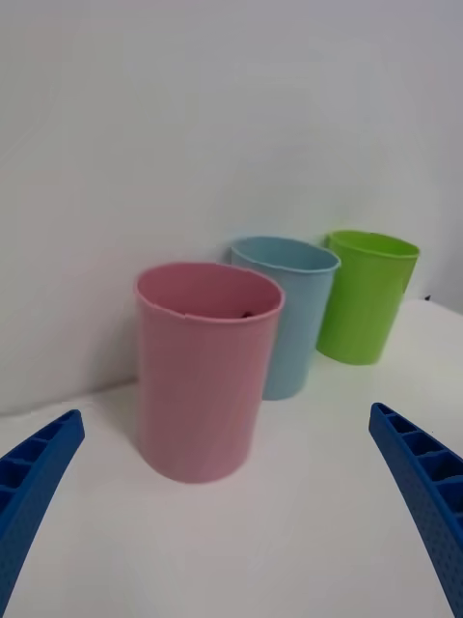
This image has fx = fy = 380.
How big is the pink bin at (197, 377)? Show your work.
Real size ≈ 26.6 cm
Edge pixels: (209, 264), (209, 481)
Size in the image = 481 - 264 = 217 px
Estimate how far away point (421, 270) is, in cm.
100.6
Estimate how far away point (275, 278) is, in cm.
51.2
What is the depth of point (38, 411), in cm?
53.2
